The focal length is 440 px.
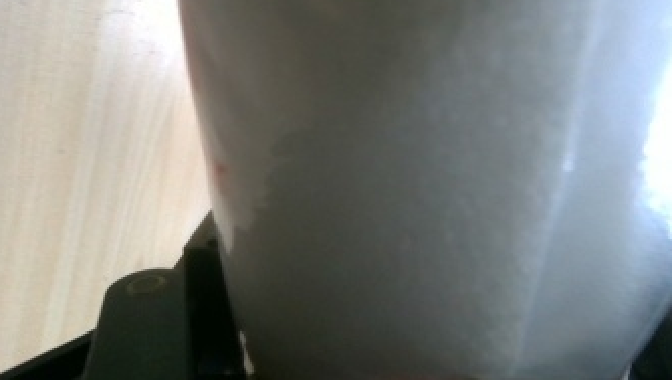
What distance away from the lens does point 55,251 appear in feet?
0.682

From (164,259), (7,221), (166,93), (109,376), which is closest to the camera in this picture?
(109,376)

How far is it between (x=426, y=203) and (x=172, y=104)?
238 millimetres

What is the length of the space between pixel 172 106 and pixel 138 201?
0.059 meters

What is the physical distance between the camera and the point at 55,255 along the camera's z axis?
0.685ft

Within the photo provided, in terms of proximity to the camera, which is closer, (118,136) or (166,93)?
(118,136)

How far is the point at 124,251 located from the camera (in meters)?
0.260

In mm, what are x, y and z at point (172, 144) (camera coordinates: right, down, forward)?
(-101, -29, 275)

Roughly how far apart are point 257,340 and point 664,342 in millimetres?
61

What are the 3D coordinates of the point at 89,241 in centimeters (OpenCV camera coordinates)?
(-12.6, 2.6, 22.9)

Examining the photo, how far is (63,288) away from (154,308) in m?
0.187

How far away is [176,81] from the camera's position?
0.258m

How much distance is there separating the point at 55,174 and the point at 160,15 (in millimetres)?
95

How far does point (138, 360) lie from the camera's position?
59 millimetres

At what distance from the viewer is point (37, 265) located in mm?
200

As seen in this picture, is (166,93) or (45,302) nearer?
(45,302)

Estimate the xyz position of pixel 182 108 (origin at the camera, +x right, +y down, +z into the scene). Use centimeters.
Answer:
(-9.5, -5.1, 27.2)

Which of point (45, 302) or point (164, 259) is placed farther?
point (164, 259)

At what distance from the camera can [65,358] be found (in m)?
0.073

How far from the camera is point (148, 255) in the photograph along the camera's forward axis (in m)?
0.286

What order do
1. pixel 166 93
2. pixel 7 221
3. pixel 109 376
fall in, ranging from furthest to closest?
1. pixel 166 93
2. pixel 7 221
3. pixel 109 376

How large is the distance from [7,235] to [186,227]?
0.146 metres

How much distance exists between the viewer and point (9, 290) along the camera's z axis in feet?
0.621
